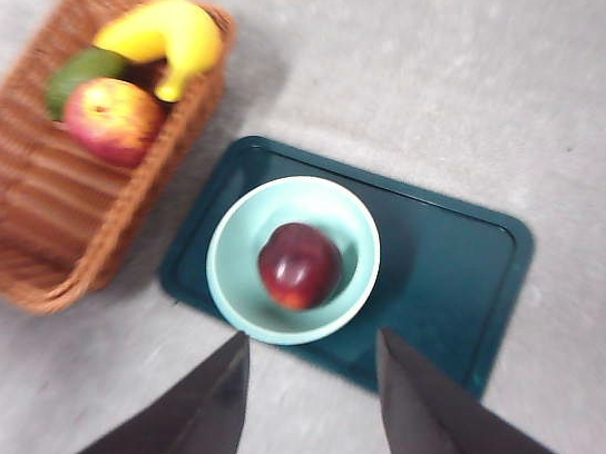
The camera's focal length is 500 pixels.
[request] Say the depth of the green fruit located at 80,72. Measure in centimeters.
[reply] 43.4 centimeters or so.
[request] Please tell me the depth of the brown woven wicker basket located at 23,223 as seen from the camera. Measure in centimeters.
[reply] Depth: 46.3 centimeters.
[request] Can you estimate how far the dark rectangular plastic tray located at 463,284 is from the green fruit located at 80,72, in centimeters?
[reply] roughly 36.0 centimeters
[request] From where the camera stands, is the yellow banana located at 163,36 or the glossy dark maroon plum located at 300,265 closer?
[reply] That's the glossy dark maroon plum.
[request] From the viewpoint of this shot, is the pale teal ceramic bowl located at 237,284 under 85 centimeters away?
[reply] yep
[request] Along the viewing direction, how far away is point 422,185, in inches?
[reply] Looks like 16.1 inches.
